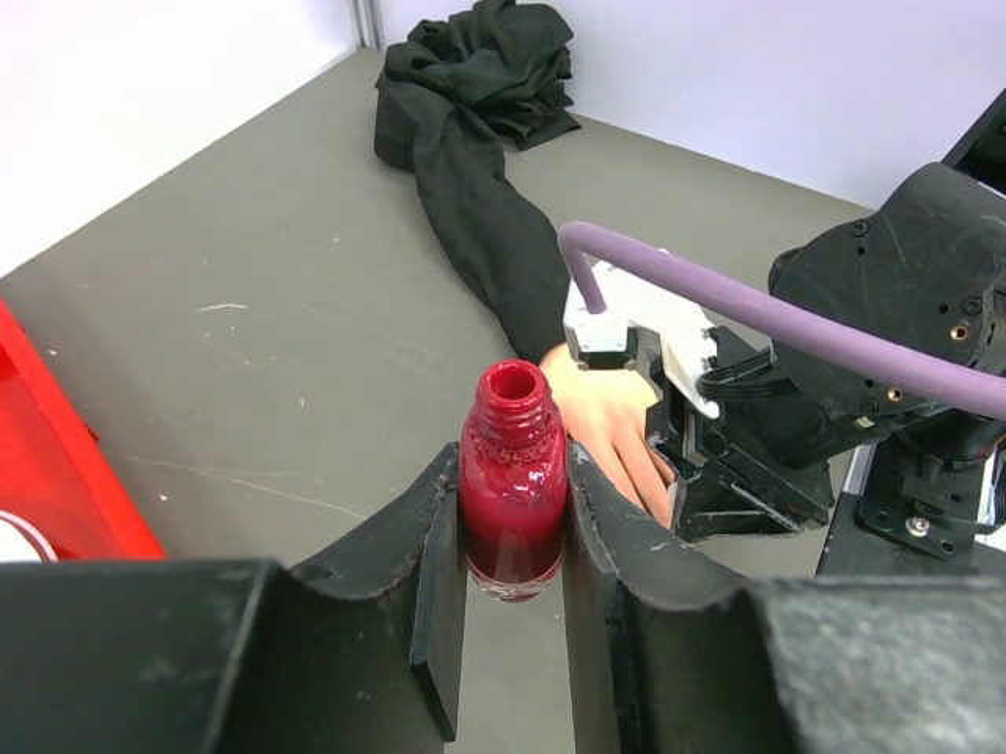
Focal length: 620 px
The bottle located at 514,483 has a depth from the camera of 10.1 cm.
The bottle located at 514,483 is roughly 1.8 cm across.
